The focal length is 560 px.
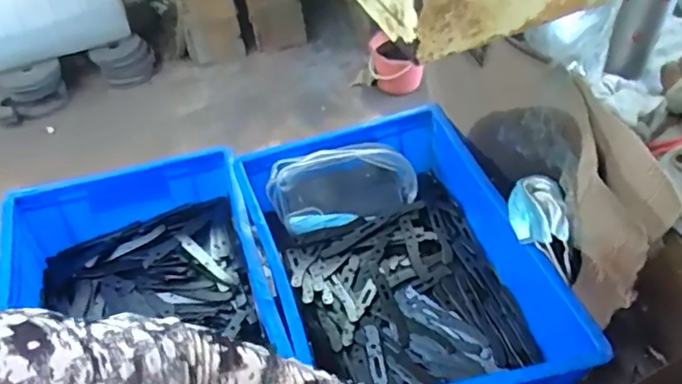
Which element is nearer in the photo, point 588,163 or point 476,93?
point 588,163

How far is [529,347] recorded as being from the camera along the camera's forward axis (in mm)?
663

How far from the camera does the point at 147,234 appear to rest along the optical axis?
82.7 cm

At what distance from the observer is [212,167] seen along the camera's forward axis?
0.814m

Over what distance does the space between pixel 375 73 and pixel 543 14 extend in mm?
1644

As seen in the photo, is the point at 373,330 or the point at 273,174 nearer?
the point at 373,330

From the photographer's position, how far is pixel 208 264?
0.751 m

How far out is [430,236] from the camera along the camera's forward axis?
77.4 cm

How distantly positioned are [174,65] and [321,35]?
0.653m

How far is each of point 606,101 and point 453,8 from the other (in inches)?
7.24

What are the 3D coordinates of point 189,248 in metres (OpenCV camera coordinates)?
(-0.209, 0.078, 0.775)

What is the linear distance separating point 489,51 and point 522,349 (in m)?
0.347

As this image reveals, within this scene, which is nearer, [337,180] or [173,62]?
[337,180]

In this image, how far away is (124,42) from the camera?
7.127 ft

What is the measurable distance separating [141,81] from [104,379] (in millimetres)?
2176

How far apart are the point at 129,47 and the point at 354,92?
2.952ft

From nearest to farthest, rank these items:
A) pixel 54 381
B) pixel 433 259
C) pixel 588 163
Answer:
pixel 54 381 < pixel 588 163 < pixel 433 259

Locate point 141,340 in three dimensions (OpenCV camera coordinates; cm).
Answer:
(-9.9, 7.3, 27.8)

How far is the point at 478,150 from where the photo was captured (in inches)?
30.25

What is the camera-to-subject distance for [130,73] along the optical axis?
2248 mm

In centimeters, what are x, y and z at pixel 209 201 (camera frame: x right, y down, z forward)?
(-19.5, 1.5, 83.7)

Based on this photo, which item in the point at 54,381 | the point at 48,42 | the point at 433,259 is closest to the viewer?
the point at 54,381

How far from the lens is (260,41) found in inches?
92.29
